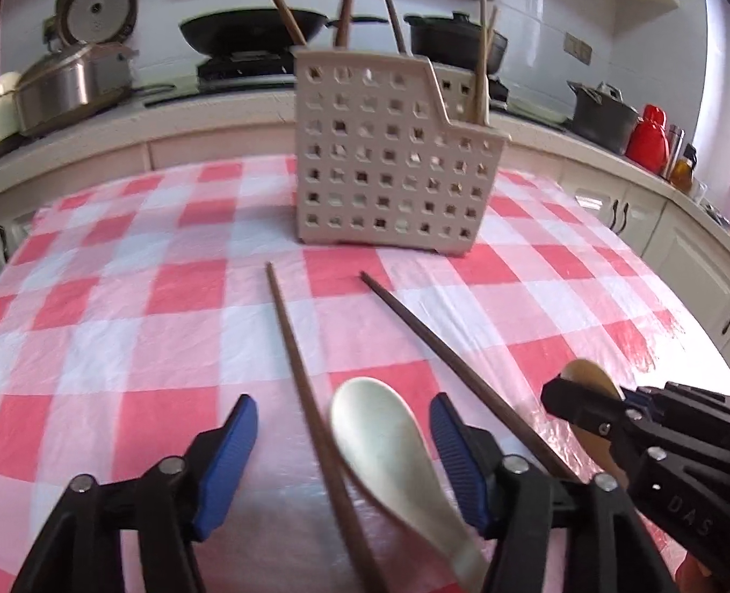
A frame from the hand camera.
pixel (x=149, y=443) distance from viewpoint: 5 inches.
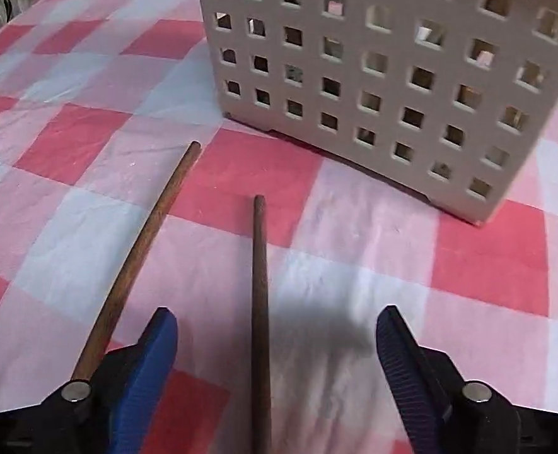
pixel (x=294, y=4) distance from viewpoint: 5 inches.
